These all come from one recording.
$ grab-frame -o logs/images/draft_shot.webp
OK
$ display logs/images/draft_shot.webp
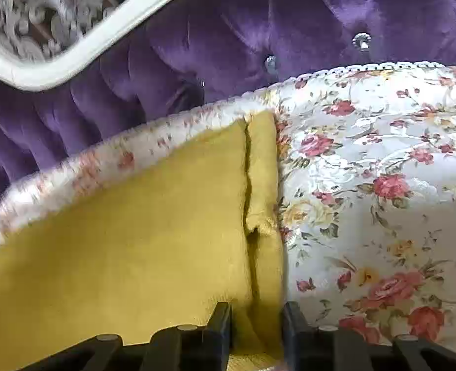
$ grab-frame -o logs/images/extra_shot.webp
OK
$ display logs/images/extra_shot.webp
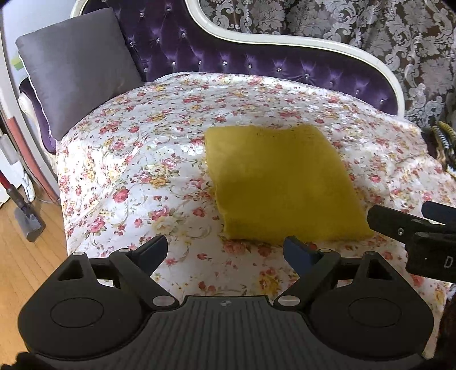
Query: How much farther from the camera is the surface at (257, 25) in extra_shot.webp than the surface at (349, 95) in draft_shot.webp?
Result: 29.6cm
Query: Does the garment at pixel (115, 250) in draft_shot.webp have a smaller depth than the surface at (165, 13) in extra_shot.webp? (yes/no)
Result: yes
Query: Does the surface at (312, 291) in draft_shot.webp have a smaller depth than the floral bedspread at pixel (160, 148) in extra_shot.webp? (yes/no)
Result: yes
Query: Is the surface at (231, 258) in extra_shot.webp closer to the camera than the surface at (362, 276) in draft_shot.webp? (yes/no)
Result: no
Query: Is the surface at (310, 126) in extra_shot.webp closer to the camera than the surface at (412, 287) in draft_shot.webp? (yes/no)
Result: no
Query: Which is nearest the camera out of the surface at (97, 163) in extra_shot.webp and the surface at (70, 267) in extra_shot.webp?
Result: the surface at (70, 267) in extra_shot.webp
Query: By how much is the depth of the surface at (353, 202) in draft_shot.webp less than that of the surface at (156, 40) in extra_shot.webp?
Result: 42.6cm
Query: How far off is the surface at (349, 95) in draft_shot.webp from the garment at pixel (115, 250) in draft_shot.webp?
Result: around 22.4cm
